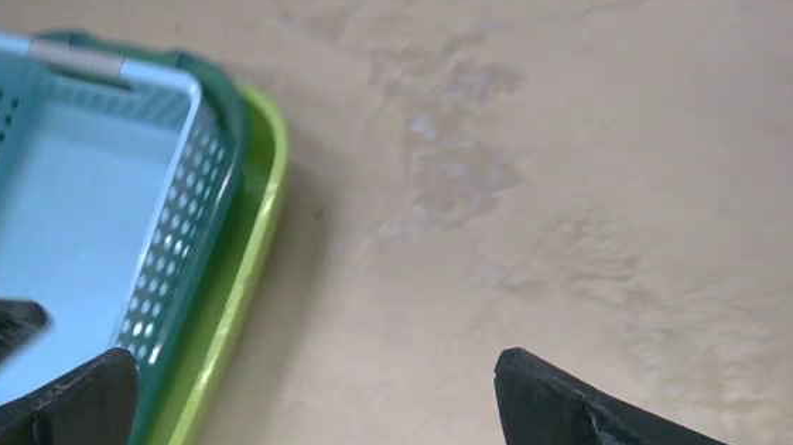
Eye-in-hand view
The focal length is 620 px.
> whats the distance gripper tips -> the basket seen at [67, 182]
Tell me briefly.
The gap between the jaw tips and the basket seen at [67, 182] is about 42.2 centimeters.
